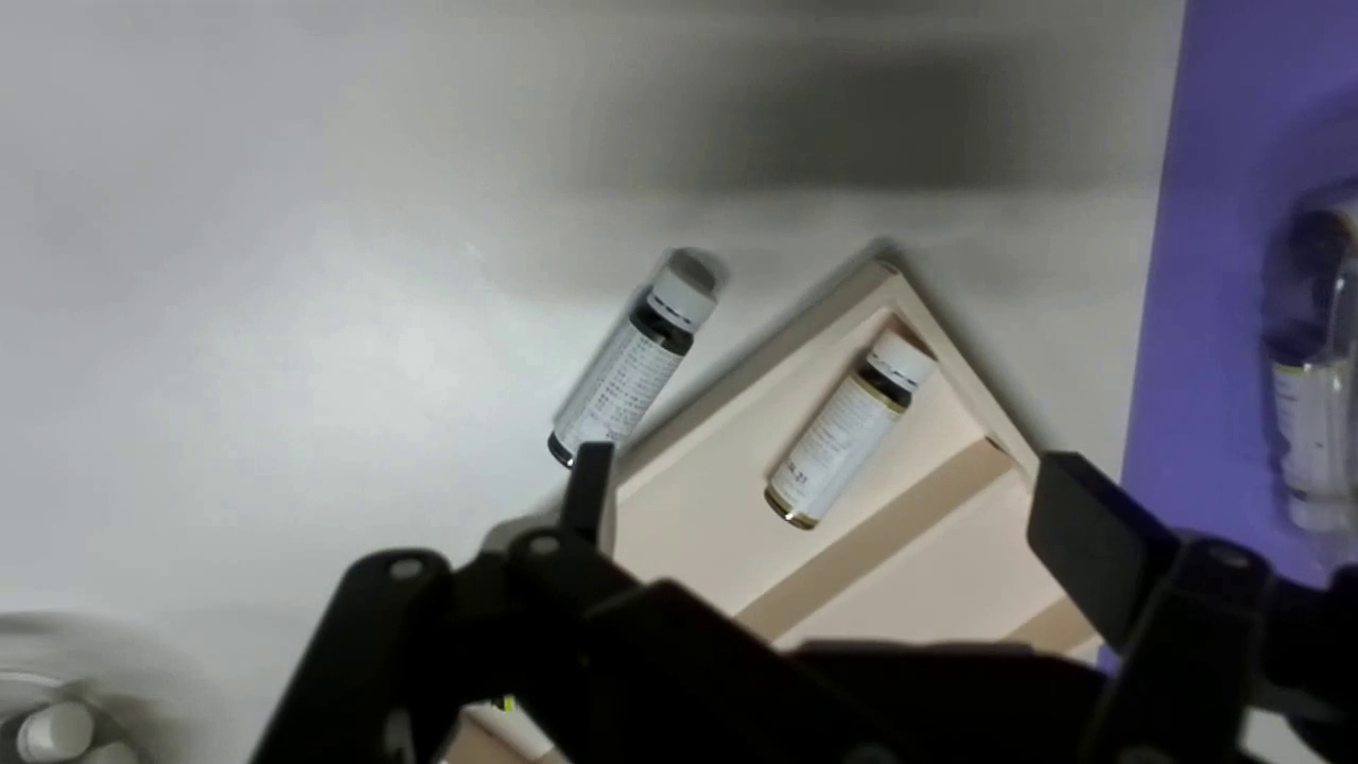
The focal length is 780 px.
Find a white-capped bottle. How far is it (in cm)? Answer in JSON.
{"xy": [865, 406], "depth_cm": 27.4}
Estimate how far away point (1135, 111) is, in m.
0.27
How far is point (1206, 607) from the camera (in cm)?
9.6
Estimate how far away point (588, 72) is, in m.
0.25
